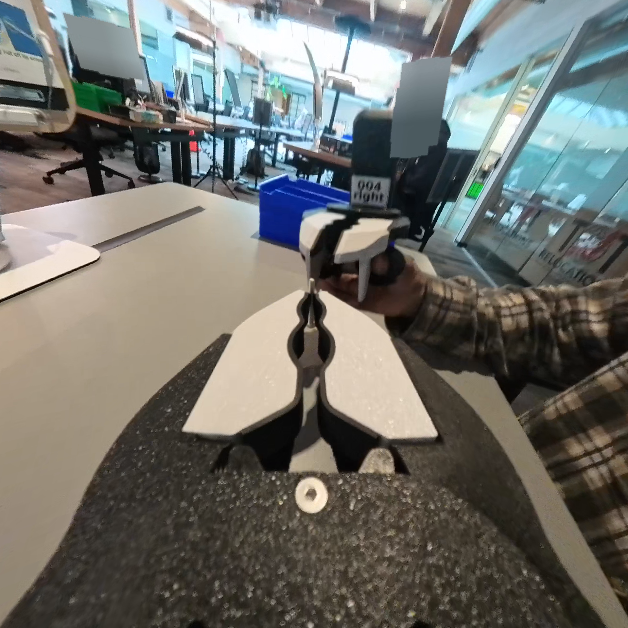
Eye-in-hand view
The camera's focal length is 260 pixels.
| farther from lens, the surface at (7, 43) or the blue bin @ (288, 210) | The blue bin @ (288, 210). |
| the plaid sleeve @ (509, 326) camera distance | 346 millimeters. |
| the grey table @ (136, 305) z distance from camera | 311 millimeters. |
